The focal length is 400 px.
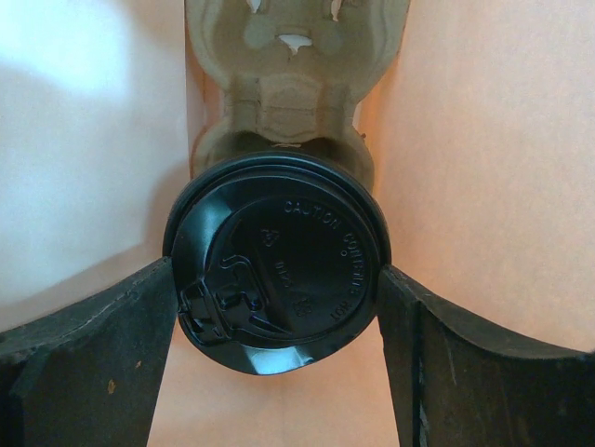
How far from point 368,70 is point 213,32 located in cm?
6.1

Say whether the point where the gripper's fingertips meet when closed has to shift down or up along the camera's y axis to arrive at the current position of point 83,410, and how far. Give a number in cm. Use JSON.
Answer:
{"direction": "down", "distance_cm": 2.1}

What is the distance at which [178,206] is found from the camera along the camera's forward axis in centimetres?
13.4

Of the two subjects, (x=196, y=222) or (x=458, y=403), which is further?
(x=196, y=222)

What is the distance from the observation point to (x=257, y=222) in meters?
0.134

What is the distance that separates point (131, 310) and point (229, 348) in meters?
0.052

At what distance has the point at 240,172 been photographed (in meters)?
0.131

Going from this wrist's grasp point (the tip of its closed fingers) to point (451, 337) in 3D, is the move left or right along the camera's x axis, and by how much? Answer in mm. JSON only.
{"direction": "right", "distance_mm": 38}

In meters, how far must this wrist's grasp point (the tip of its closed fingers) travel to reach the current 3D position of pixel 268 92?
0.069

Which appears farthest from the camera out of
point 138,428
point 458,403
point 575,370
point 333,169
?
point 333,169

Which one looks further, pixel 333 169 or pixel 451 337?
pixel 333 169

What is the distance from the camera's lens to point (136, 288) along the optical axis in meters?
0.112

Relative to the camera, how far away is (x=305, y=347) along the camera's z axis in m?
0.148

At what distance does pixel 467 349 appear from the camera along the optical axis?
7.1cm

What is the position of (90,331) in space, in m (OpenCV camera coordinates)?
(-0.044, 0.023, 0.084)

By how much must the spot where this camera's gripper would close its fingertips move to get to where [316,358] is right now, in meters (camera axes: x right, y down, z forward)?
(0.015, 0.034, 0.000)

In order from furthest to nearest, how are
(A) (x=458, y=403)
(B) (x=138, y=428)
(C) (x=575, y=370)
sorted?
(B) (x=138, y=428)
(A) (x=458, y=403)
(C) (x=575, y=370)

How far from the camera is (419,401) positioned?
96 mm

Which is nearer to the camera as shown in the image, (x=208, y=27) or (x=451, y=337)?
(x=451, y=337)

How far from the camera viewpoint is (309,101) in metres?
0.158

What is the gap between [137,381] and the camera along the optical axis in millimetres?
108

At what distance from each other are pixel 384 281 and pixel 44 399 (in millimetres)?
95

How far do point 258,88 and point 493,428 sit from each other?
0.133 metres

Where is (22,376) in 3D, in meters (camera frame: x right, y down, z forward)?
(-0.044, 0.025, 0.063)

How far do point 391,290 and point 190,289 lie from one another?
0.069m

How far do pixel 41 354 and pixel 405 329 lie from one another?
0.272 ft

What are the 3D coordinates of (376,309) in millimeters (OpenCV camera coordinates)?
(28, 30, 141)
